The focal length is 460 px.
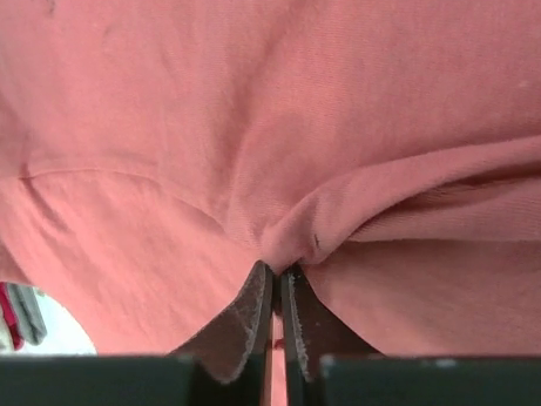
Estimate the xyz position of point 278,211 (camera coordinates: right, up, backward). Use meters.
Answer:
(0.003, -0.003, -0.145)

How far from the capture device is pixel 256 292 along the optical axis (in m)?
0.114

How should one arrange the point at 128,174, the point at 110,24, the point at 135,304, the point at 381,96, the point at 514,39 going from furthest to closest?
the point at 135,304, the point at 128,174, the point at 110,24, the point at 381,96, the point at 514,39

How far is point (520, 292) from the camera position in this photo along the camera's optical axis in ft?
0.386

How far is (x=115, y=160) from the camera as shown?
0.212 m

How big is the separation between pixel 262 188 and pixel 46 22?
139 millimetres

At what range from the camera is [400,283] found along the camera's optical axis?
138 millimetres

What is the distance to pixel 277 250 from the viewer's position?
0.459ft

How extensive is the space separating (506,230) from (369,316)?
0.060 metres

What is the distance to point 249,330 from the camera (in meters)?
0.091

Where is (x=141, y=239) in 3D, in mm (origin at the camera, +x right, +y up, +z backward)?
(-59, -17, -210)

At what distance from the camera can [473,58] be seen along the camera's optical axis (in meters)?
0.111

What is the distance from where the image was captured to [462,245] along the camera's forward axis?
0.123 metres

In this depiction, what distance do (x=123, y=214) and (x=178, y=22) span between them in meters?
0.092

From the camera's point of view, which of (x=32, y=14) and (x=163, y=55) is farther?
(x=32, y=14)

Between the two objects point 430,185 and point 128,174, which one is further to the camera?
point 128,174

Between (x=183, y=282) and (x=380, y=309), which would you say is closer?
(x=380, y=309)

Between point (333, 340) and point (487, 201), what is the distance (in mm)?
49

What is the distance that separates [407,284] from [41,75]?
0.198m

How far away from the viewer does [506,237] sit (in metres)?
0.103

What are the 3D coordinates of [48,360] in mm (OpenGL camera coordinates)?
(-17, -12, -35)

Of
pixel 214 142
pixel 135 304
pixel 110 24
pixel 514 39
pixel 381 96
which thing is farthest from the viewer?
pixel 135 304

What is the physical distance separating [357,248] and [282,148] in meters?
0.039
